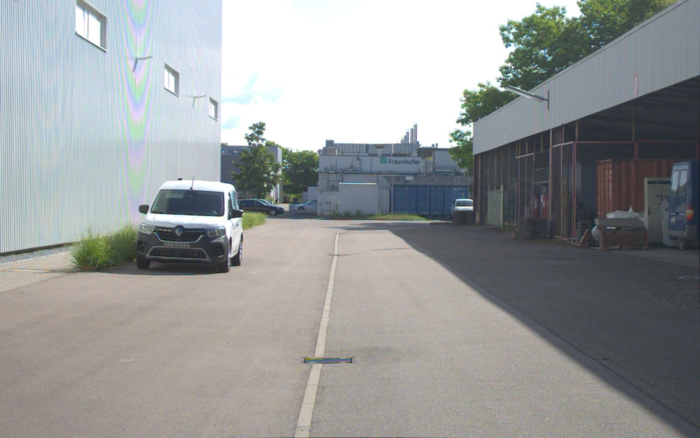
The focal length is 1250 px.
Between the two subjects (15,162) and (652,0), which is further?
(652,0)

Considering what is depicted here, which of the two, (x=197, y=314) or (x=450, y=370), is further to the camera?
(x=197, y=314)

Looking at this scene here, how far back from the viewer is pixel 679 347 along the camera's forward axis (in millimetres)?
12404

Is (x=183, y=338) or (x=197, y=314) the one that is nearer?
(x=183, y=338)

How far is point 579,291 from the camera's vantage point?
19.7 m

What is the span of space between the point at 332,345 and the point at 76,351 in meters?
2.86

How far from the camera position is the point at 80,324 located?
568 inches

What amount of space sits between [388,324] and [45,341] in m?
4.57

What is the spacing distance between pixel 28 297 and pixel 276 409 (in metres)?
9.06

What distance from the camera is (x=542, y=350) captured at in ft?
40.7

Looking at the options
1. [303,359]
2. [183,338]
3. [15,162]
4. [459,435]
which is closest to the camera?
[459,435]

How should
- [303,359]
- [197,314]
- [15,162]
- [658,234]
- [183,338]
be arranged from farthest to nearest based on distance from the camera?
[658,234], [15,162], [197,314], [183,338], [303,359]

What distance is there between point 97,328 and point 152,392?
175 inches

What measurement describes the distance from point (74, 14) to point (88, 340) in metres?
19.6

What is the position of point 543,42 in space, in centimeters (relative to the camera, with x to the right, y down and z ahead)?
(1199, -1048, 7675)

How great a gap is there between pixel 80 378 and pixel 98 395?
854 mm

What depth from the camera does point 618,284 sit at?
21165mm

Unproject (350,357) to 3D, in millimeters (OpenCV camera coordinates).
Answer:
(32, 1434, 12650)

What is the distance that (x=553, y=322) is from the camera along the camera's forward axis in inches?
592

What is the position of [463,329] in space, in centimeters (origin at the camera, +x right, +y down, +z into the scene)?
(135, 134, 1463)

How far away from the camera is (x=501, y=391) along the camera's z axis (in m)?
9.99

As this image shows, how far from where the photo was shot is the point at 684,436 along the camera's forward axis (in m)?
7.91

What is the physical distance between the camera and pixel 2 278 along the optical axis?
68.0 ft
